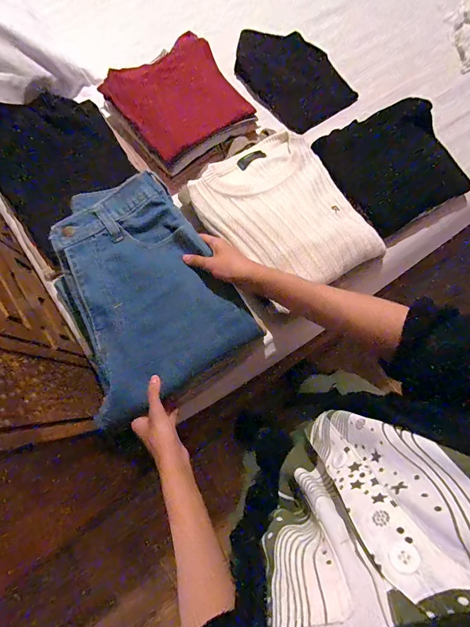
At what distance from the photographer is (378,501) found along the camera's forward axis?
0.208 meters

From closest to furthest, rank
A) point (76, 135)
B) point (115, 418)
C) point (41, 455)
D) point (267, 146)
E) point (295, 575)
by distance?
point (295, 575), point (41, 455), point (115, 418), point (267, 146), point (76, 135)

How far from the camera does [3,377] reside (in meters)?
0.349

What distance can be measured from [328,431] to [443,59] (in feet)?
2.943

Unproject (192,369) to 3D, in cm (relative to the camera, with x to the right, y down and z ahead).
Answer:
(-6.0, 7.9, 47.0)

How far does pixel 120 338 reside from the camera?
17.80 inches

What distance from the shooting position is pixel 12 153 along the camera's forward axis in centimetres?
63.1

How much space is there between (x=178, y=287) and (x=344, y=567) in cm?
36.8

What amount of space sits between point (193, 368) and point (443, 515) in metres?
0.342

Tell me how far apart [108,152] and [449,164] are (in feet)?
2.280

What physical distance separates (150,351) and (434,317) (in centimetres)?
34.3

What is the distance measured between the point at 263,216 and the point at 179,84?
0.341m

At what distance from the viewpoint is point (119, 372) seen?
1.460 feet

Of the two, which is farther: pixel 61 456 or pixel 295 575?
pixel 61 456

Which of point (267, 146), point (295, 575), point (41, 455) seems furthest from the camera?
point (267, 146)

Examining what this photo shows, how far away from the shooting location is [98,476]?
0.385 meters

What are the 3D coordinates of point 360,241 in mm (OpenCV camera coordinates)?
(210, -119, 554)

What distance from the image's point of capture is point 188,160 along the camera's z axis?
0.637m

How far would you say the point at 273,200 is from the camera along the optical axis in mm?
542

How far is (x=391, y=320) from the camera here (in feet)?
1.139

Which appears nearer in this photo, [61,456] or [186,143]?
[61,456]

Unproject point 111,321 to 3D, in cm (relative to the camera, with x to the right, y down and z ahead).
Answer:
(-16.8, 1.1, 45.1)

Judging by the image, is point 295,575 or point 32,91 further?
point 32,91
